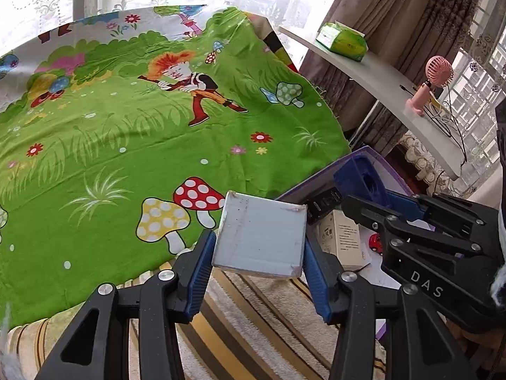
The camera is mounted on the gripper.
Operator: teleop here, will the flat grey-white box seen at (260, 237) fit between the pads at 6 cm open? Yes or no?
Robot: yes
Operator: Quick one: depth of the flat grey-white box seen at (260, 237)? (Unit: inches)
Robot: 4.0 in
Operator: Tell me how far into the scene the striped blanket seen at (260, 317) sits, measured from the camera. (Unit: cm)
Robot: 12.7 cm
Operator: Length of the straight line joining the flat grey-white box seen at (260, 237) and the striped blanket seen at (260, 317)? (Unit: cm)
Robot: 7.2 cm
